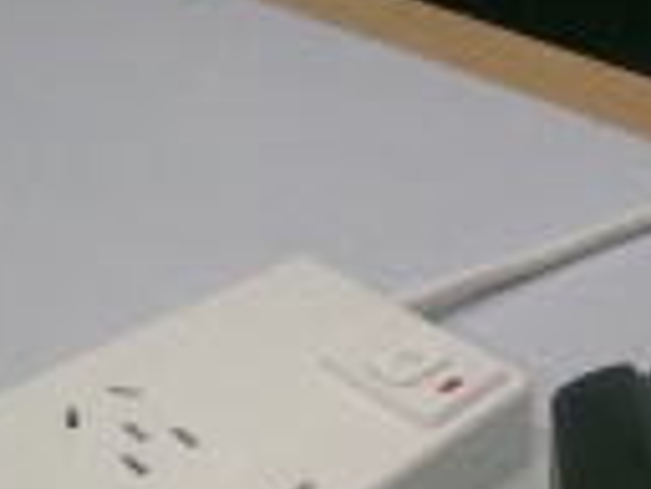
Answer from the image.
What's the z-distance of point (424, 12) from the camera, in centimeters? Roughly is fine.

62

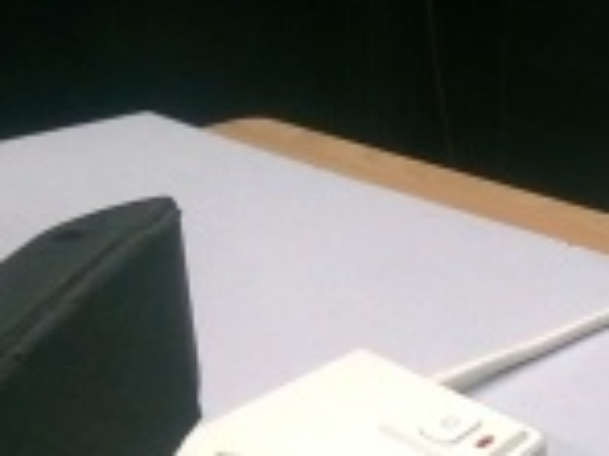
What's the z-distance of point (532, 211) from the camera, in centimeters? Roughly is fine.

57

